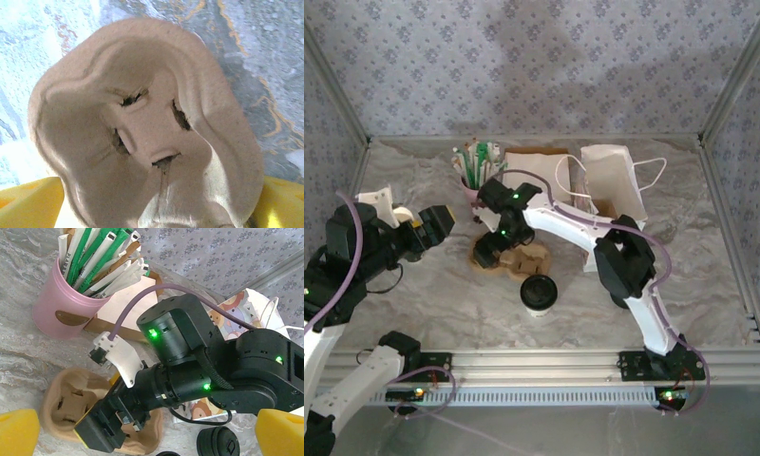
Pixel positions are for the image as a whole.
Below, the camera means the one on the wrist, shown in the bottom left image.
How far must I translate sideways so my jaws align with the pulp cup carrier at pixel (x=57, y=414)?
left: 5.4 in
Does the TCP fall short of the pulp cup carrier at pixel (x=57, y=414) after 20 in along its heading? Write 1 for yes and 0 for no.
0
